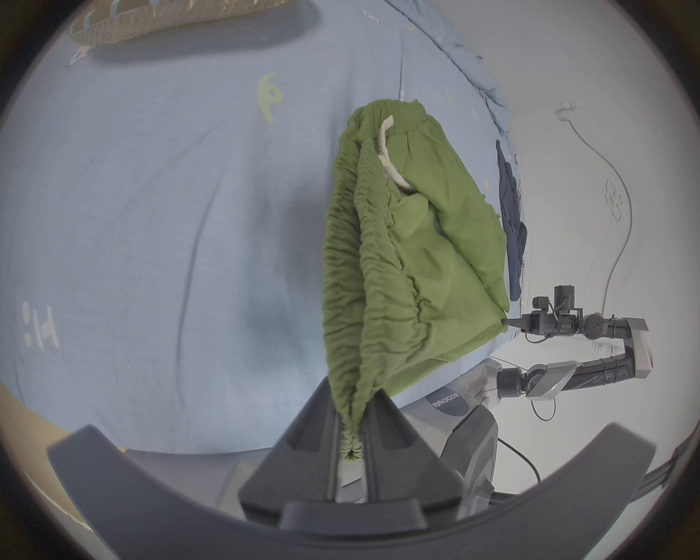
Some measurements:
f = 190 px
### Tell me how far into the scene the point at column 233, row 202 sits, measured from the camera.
approximately 10.0 centimetres

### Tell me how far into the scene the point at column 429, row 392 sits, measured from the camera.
approximately 25.0 centimetres

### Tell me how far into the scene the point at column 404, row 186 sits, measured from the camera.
approximately 15.0 centimetres

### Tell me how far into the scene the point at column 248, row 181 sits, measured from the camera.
approximately 10.4 centimetres

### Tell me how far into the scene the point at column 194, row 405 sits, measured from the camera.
approximately 8.8 centimetres

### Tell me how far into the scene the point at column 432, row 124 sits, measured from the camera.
approximately 18.1 centimetres

